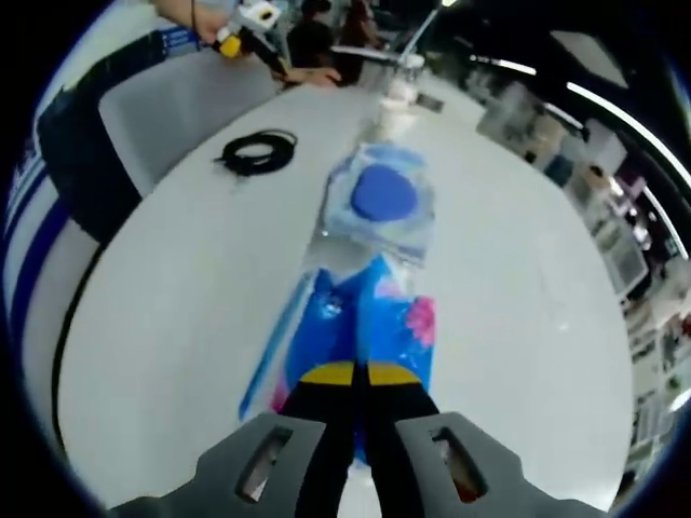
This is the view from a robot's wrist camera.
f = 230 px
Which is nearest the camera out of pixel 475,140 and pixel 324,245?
pixel 324,245
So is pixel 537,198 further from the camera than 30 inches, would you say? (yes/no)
no
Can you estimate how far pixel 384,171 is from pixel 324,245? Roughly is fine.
approximately 6 inches
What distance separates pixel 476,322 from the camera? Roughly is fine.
approximately 8 inches
